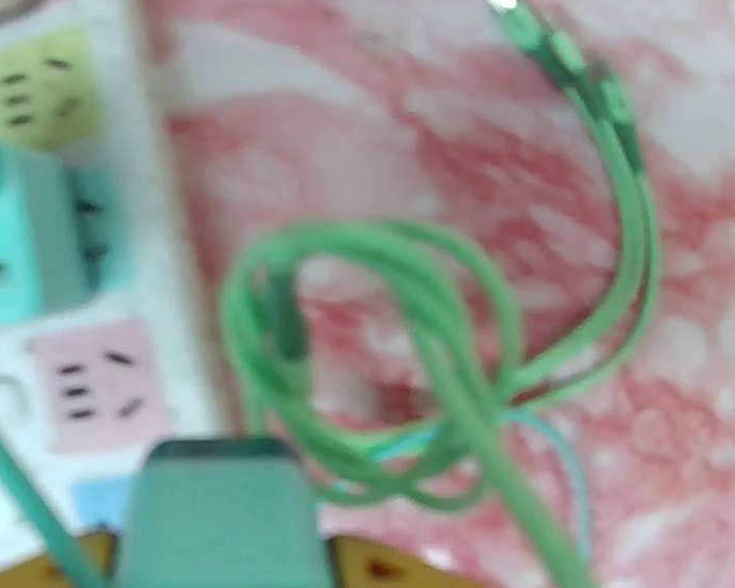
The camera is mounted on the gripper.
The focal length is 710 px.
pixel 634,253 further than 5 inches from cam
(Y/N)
Y
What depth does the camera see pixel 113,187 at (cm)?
17.6
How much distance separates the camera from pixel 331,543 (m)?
0.088
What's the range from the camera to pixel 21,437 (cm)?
17.6
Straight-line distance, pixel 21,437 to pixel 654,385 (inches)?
7.9
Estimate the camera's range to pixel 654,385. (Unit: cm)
22.4
